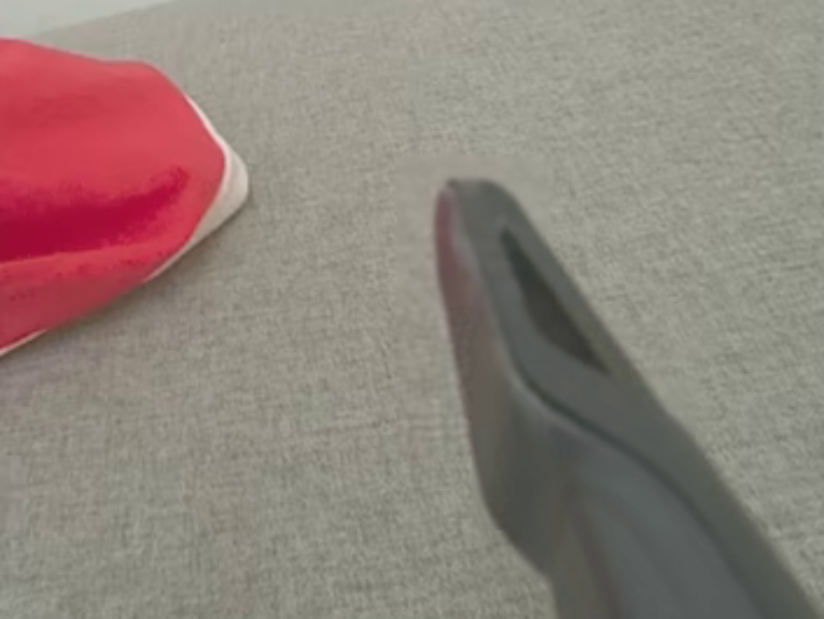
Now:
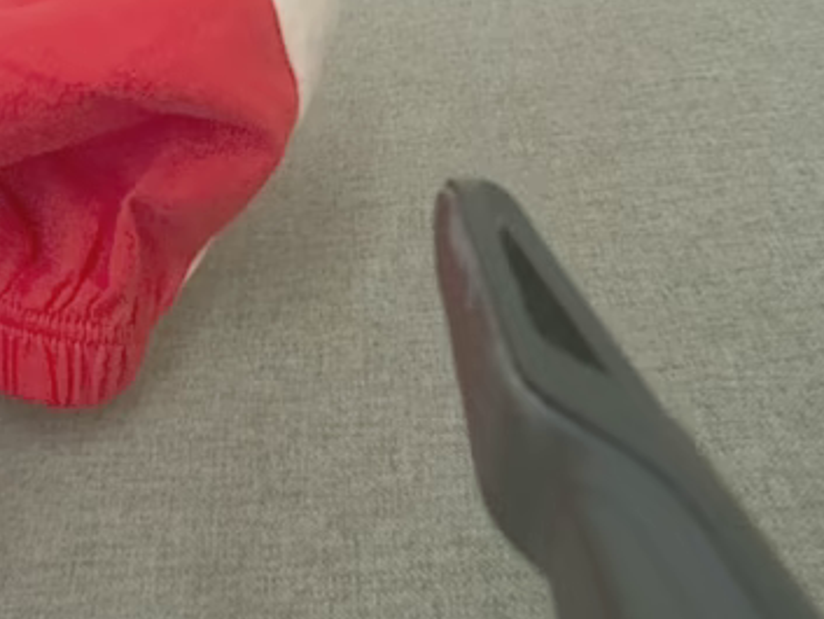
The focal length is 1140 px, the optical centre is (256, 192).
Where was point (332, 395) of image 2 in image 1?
[74, 476]
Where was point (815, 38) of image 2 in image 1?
[540, 92]
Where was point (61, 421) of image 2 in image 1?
out of view
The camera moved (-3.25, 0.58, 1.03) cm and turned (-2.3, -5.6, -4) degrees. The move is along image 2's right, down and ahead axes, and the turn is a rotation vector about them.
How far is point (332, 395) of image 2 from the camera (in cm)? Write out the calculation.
In image 1: (74, 476)
Lens distortion: small
Without the rotation = (74, 476) rotated by (2.3, 5.6, 4) degrees = (171, 416)
Parallax in x = 171 - 332 = -161 px
Pixels from centre = 171 - 256 = -85 px
Depth = (focal length · move right - pixels from centre · move ahead) / parallax = (1140 · (-3.25) - (-85) · 1.03) / (-161) = (-3705 - (-87.55)) / (-161) = -3617.45 / (-161) = 22.5 cm
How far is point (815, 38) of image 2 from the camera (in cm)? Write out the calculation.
In image 1: (540, 92)
Lens distortion: small
Without the rotation = (540, 92) rotated by (2.3, 5.6, 4) degrees = (671, 67)
Parallax in x = 671 - 815 = -144 px
Pixels from centre = 671 - 256 = 415 px
Depth = (focal length · move right - pixels from centre · move ahead) / parallax = (1140 · (-3.25) - 415 · 1.03) / (-144) = (-3705 - 427.45) / (-144) = -4132.45 / (-144) = 28.7 cm
